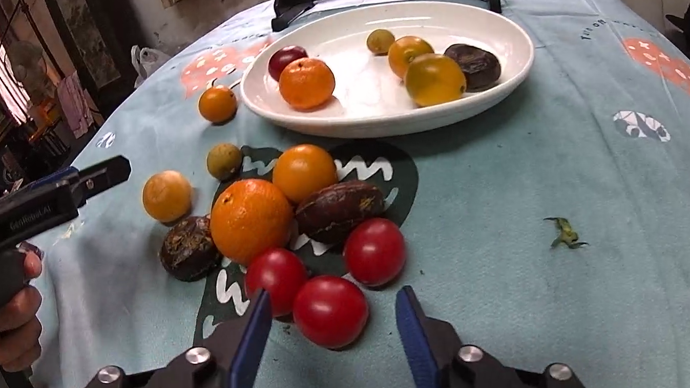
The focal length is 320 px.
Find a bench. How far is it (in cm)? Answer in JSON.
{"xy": [570, 301], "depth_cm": 10.6}
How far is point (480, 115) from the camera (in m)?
0.195
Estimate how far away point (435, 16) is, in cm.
28.8
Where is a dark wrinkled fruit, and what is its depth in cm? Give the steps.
Position in the image: (339, 211)
Endpoints: (304, 234), (374, 185)
Size in the image = sqrt((374 - 304)^2 + (234 - 185)^2) = 85 px
True size ≈ 3.9 cm
Depth = focal length * true size / size in the image = 320 * 3.9 / 85 = 14.7 cm
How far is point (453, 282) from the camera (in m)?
0.132
